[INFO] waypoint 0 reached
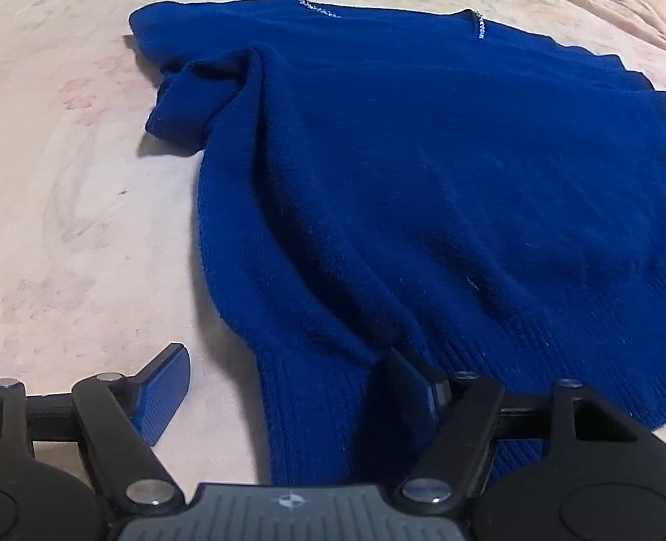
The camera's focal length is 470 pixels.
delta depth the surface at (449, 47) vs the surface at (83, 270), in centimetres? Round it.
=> 19
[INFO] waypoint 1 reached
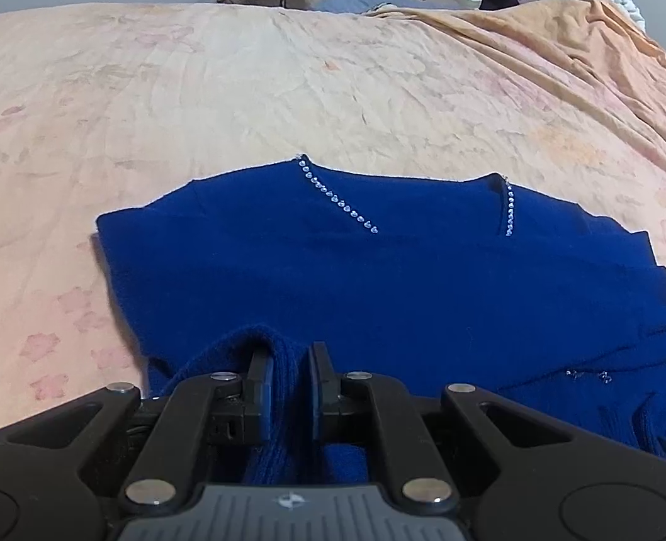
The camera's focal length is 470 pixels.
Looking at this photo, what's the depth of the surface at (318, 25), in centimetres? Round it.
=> 61
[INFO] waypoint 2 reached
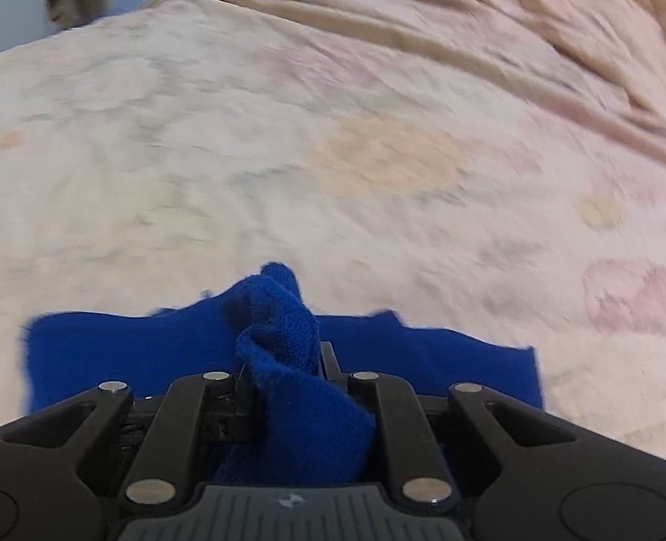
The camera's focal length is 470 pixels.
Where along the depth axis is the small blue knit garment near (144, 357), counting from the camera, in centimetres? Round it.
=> 19
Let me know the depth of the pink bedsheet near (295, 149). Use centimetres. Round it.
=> 31
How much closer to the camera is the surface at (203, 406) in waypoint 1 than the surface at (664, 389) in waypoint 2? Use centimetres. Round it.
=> 13
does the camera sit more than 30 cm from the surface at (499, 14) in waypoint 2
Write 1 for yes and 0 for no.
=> 1
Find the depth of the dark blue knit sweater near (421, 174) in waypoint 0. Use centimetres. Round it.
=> 21
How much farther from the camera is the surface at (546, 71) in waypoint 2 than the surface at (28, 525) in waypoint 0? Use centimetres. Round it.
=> 31
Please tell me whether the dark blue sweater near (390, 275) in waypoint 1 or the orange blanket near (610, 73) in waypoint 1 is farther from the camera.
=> orange blanket
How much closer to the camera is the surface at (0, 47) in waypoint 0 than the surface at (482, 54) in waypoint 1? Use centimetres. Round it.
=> 35
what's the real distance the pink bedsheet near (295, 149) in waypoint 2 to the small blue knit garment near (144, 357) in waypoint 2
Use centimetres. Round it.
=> 18
